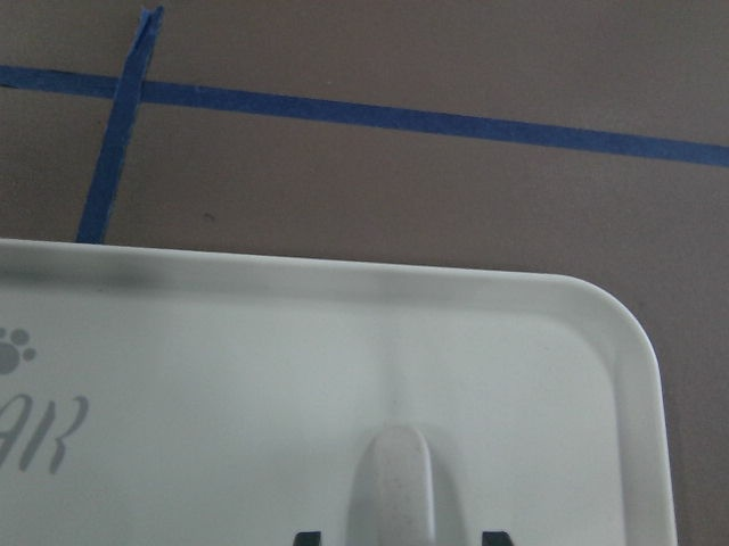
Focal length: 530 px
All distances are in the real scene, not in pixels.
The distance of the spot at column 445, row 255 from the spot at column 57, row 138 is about 15.4 centimeters.
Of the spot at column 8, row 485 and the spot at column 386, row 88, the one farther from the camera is the spot at column 386, row 88.
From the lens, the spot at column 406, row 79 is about 21.9 centimeters away.
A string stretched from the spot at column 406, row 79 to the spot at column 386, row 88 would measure 0.9 centimeters.
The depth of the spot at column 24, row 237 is 18.9 centimeters.
